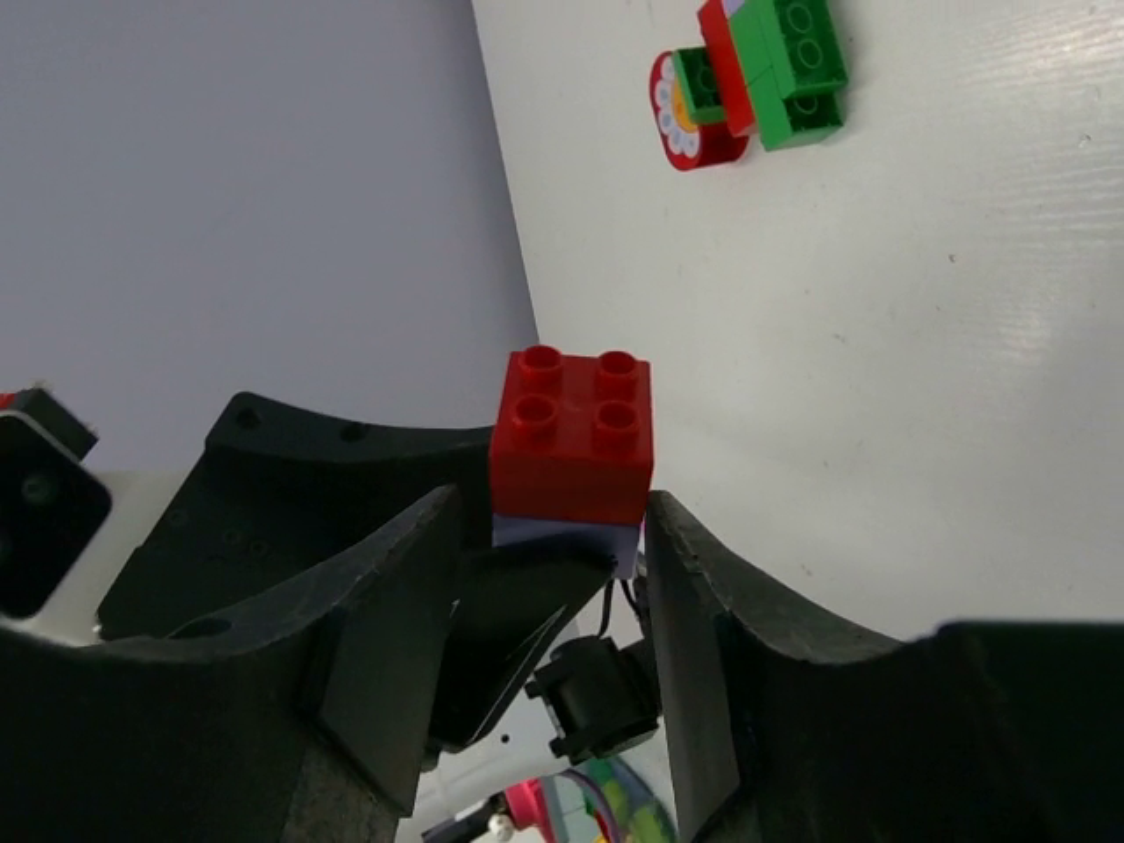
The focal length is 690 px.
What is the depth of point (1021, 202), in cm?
24.7
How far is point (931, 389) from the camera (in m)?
0.31
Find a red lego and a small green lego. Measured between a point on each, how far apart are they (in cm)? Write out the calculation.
Red lego: pixel (571, 457), depth ≈ 12.9 cm
Small green lego: pixel (692, 62), depth ≈ 33.3 cm
Difference in the image plane ≈ 18.9 cm
Depth difference = 33.3 − 12.9 = 20.4 cm
Distance = √(difference in the image plane² + depth difference²) = √(18.9² + 20.4²) = 27.8 cm
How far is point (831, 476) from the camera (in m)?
0.39
